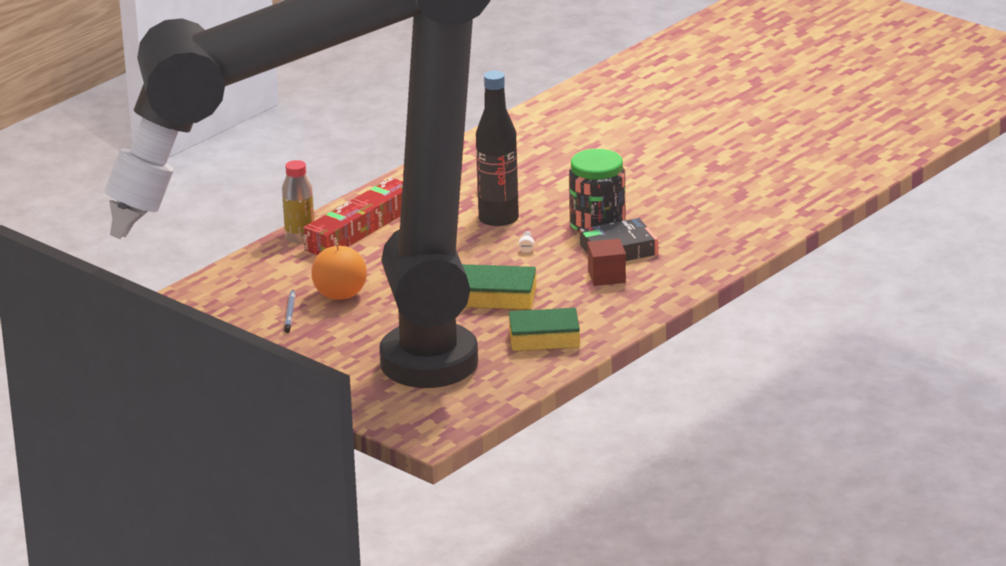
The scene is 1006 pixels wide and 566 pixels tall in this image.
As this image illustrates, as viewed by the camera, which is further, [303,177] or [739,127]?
[739,127]

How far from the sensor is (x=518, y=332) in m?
4.504

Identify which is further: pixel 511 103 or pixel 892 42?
pixel 511 103

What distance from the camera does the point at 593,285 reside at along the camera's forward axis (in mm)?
4676

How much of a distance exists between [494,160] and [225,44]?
67.8cm

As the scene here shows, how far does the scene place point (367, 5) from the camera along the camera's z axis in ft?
13.783

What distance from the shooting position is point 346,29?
4.216 m

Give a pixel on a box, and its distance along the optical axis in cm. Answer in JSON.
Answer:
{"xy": [355, 217], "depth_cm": 479.7}

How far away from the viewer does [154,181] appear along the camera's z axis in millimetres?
4263

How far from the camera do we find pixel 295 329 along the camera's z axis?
180.71 inches

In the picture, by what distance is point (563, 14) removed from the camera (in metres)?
7.638

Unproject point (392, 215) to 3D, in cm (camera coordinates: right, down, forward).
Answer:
(-16.3, -10.0, 486.4)

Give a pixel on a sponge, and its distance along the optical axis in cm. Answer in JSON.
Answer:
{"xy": [501, 286], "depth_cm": 461.6}

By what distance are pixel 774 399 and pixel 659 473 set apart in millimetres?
335

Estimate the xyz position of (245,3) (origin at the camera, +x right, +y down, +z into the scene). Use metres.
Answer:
(-0.552, -0.598, 7.067)

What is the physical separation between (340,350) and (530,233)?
1.325 ft

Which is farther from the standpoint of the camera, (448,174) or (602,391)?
(602,391)

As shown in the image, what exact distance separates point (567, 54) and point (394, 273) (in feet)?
10.214

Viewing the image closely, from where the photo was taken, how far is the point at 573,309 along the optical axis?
4555 millimetres
